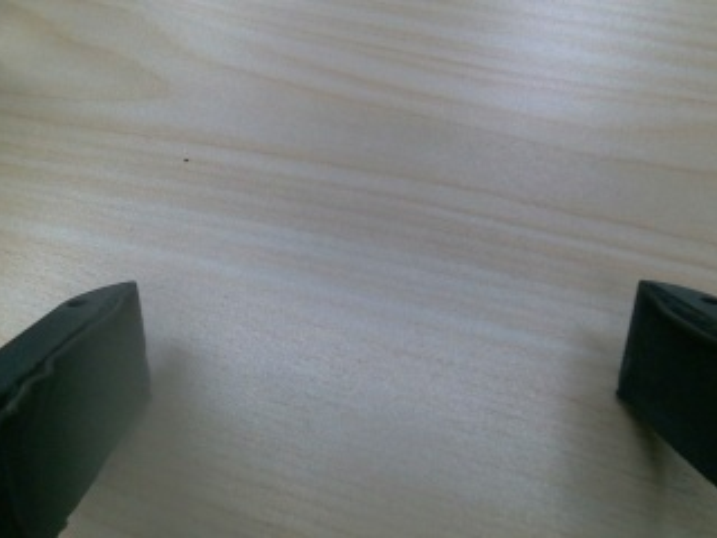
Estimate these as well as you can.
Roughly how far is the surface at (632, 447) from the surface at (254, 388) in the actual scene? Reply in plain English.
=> Somewhere around 7.4 centimeters.
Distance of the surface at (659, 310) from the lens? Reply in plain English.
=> Somewhere near 7.7 centimeters.
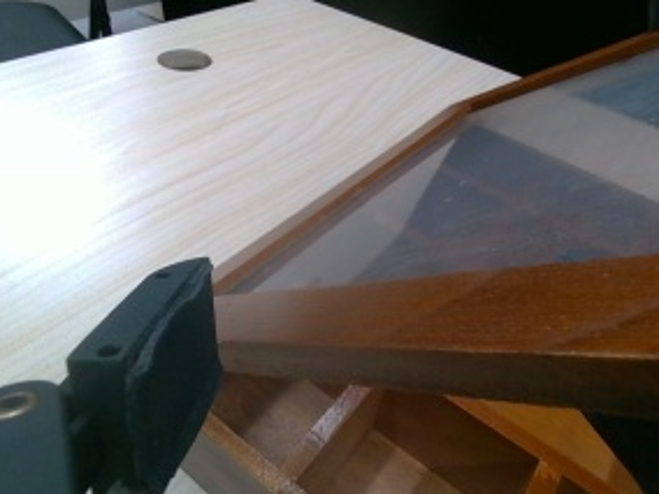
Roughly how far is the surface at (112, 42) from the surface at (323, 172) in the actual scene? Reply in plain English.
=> Somewhere around 27.7 centimeters.
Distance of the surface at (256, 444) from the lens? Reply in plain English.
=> Somewhere near 20.5 centimeters.
